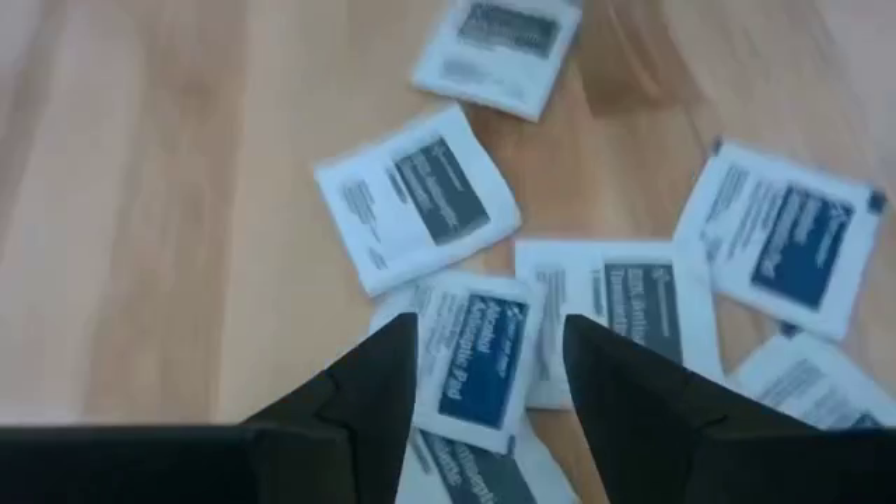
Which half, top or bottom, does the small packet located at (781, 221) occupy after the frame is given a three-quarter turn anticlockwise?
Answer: bottom
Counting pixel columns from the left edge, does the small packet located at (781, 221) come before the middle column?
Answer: no
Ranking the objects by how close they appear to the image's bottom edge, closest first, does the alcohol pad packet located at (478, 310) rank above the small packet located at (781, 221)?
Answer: yes
